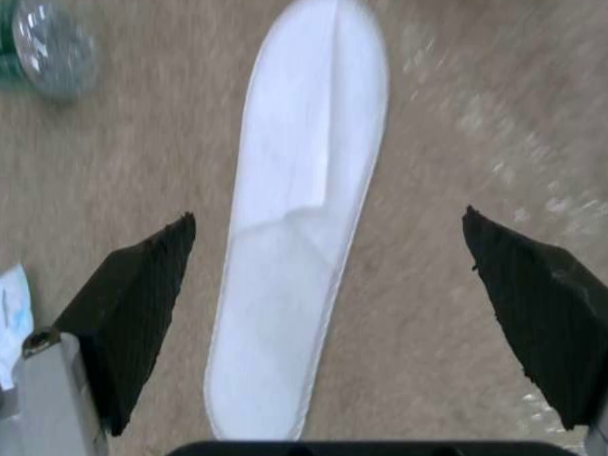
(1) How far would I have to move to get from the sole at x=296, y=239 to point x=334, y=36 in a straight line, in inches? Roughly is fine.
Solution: About 5 inches apart.
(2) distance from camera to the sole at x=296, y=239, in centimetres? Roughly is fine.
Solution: Roughly 25 centimetres from the viewpoint.
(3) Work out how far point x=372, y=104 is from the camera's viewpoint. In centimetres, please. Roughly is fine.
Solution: 25 centimetres, roughly.
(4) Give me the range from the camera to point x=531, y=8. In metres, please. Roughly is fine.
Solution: About 0.23 metres from the camera.
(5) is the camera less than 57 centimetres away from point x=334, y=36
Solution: yes
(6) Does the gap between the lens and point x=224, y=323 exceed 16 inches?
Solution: no
